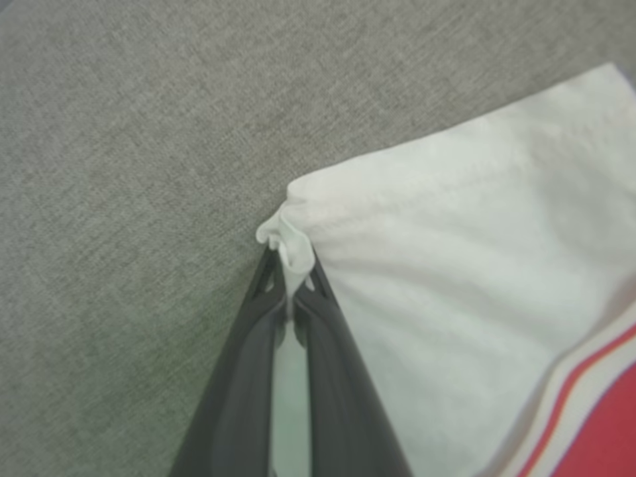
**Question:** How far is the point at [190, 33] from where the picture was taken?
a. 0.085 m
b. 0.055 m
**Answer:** a

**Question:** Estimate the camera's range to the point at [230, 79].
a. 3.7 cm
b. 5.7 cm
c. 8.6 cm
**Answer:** c

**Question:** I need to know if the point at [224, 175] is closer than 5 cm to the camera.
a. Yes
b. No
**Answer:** b

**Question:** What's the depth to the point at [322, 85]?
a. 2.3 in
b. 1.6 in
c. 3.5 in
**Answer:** c

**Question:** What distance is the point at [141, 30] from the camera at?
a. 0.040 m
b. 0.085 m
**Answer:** b

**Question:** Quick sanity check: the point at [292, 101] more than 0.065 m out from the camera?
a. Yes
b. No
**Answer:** a

